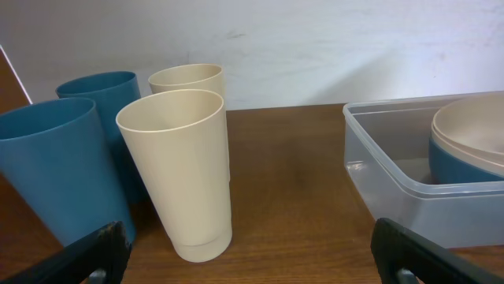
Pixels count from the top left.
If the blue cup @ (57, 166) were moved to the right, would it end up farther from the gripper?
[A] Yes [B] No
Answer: B
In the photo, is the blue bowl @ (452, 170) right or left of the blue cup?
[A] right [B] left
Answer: A
